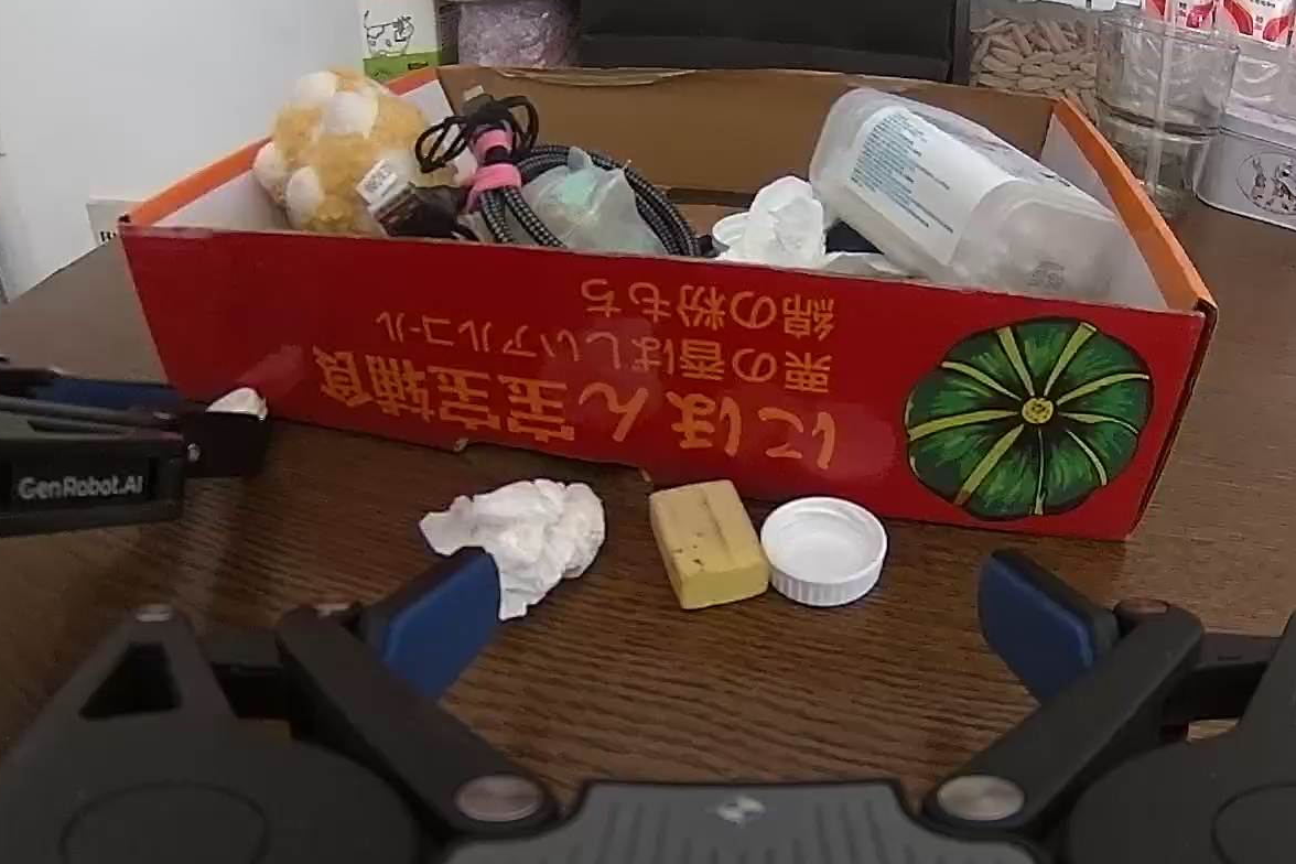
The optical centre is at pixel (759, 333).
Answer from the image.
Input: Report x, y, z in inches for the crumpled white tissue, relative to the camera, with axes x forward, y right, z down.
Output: (7.1, -2.0, 1.5)
